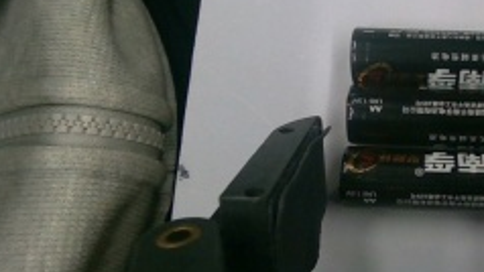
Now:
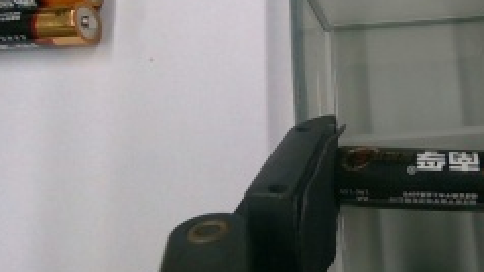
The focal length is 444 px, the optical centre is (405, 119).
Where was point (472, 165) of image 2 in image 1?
moved
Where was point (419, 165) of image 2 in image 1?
moved
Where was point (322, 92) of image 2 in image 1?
out of view
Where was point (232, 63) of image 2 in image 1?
out of view
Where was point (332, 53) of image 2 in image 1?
out of view
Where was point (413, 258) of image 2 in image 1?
out of view
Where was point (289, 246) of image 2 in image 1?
on the gripper
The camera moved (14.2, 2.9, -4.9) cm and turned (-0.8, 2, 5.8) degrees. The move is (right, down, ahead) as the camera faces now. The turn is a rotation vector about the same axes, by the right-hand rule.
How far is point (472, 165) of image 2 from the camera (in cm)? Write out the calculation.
In image 1: it moved, so can't triangulate
Estimated depth ≈ 8.3 cm
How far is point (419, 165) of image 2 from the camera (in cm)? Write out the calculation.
In image 1: it moved, so can't triangulate
Estimated depth ≈ 8.4 cm
